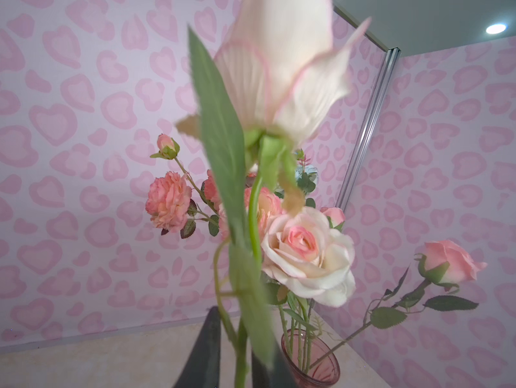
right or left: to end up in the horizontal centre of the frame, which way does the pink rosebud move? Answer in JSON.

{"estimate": "left"}

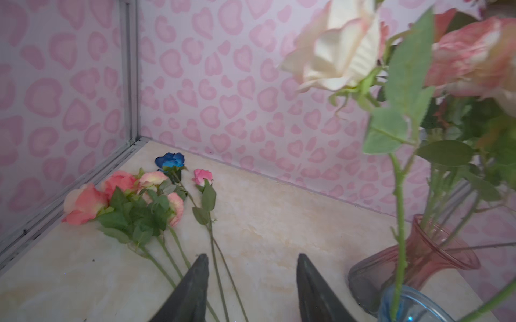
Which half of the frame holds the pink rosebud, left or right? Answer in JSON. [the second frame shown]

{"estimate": "left"}

